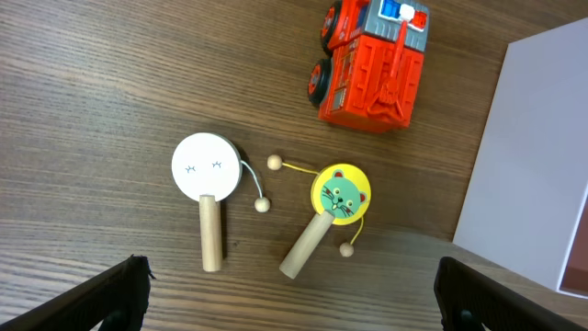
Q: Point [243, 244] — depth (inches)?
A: 9.3 inches.
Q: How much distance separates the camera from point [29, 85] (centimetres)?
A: Roughly 19.7 centimetres from the viewpoint.
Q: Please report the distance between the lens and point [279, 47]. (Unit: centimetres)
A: Roughly 22.9 centimetres from the viewpoint.
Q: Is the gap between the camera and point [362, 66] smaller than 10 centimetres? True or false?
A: false
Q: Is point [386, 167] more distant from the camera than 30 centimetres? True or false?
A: false
